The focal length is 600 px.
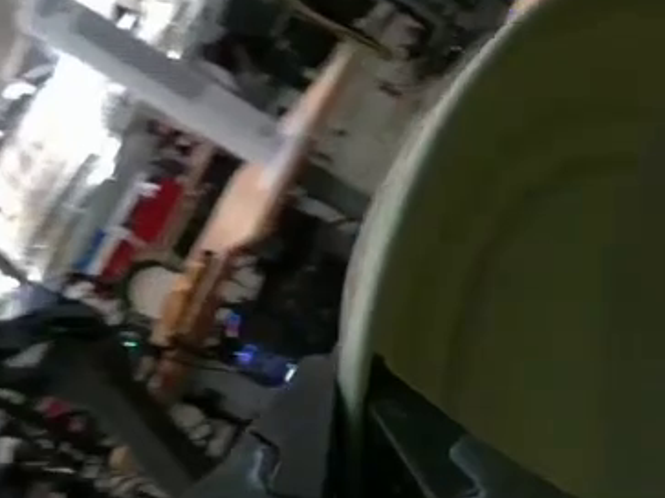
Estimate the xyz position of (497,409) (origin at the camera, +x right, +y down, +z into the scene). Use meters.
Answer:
(0.041, 0.041, 0.152)

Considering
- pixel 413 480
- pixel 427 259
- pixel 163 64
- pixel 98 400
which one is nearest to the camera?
pixel 413 480

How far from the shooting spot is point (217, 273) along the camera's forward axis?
6.307ft

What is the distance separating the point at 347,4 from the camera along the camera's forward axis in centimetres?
352.8

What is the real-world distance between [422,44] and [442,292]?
3687mm

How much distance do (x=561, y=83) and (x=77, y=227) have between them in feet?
15.195

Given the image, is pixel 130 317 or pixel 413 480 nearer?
pixel 413 480

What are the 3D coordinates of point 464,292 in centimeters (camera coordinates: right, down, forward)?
(3.2, 1.1, 14.6)

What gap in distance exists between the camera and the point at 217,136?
190.5 centimetres

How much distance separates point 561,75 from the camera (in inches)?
5.45

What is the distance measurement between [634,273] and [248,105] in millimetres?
1850

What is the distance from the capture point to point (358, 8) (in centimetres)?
353.4

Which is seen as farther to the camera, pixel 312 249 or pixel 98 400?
pixel 312 249

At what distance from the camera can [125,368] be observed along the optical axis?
530 mm

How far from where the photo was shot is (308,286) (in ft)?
7.769

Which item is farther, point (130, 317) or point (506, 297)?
point (130, 317)

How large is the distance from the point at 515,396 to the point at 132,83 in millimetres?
1855

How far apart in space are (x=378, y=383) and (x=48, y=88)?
189.10 inches

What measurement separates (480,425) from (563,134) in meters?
0.074

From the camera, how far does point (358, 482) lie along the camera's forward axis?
88 mm

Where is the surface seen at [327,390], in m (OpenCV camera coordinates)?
(-0.001, 0.020, 0.083)

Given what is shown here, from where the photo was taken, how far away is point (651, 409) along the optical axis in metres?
0.163

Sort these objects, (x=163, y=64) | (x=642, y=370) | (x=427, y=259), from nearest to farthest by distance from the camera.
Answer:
(x=427, y=259) < (x=642, y=370) < (x=163, y=64)
